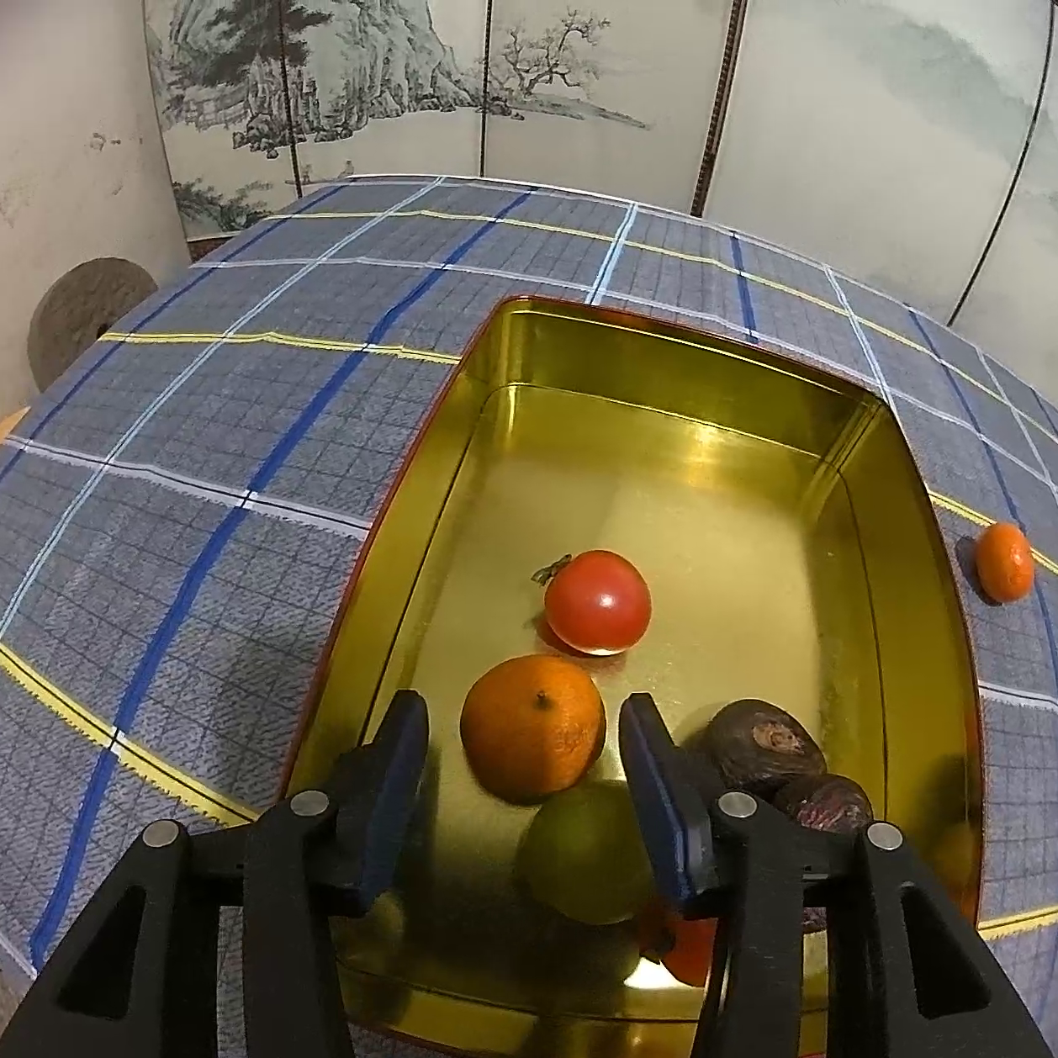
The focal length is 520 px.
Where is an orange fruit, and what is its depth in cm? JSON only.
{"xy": [534, 719], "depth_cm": 11.6}
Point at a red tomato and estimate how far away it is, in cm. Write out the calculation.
Position in the image: (600, 605)
Opposite edges: (561, 567), (636, 642)
Size in pixels = √((636 - 561)² + (642 - 567)²) = 106 px
Physical size ≈ 3.1 cm
Depth = focal length · physical size / size in pixels = 520 · 3.1 / 106 = 15.2 cm
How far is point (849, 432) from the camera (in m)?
0.198
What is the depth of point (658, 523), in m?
0.192
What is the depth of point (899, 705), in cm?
14.3
